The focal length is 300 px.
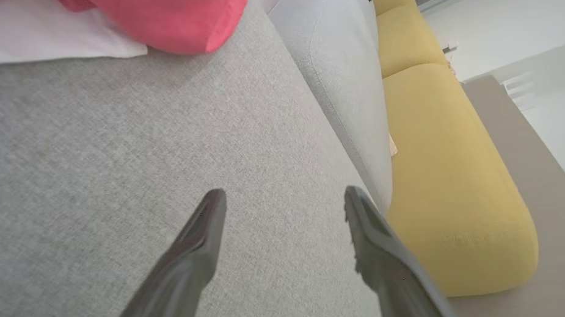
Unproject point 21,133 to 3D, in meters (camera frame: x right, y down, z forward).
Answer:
(-0.102, -0.010, 0.114)

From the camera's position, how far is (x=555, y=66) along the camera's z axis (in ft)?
5.502

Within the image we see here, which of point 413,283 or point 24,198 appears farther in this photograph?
point 24,198

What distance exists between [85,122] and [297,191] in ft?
0.589

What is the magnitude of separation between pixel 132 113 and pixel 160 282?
0.114 m

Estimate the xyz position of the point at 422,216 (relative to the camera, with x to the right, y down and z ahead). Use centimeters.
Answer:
(41.3, 17.1, 86.9)

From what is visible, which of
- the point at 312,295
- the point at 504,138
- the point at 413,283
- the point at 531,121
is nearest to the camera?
the point at 413,283

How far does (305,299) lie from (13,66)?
9.14 inches

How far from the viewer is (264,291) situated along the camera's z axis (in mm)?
202

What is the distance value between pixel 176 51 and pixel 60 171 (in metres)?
0.090

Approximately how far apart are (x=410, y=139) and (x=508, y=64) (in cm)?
113.0

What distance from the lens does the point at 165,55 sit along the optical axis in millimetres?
187

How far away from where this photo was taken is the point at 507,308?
2.770 ft

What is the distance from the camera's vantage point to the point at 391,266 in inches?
2.78

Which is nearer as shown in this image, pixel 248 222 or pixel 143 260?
pixel 143 260

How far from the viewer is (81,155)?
0.425ft

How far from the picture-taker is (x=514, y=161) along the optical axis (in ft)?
4.023

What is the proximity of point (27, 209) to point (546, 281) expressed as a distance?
1.204m

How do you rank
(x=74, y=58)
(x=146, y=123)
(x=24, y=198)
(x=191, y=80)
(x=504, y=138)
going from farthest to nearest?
(x=504, y=138) → (x=191, y=80) → (x=146, y=123) → (x=74, y=58) → (x=24, y=198)

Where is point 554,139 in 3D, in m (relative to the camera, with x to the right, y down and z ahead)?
(1.425, -0.099, 1.510)

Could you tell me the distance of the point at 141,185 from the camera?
14.9 cm

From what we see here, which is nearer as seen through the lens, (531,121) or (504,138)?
(504,138)

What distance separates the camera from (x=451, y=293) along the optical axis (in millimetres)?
894
